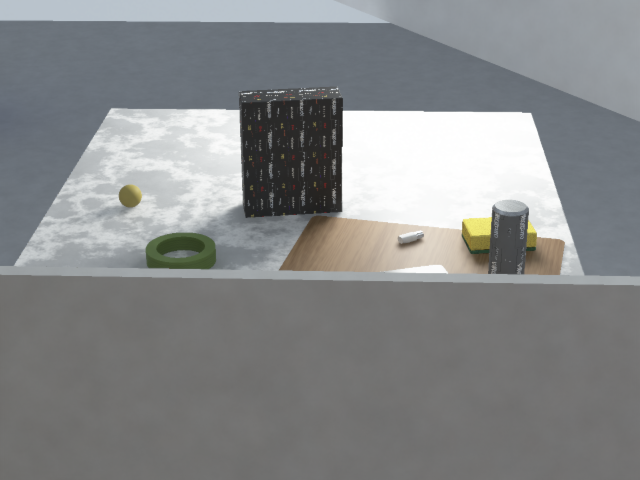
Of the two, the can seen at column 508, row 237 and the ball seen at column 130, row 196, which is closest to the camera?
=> can
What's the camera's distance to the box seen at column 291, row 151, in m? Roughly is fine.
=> 2.0
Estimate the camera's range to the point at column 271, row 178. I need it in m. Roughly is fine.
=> 2.0
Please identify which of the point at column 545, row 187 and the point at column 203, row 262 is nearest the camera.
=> point at column 203, row 262
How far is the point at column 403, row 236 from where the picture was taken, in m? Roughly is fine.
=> 1.9
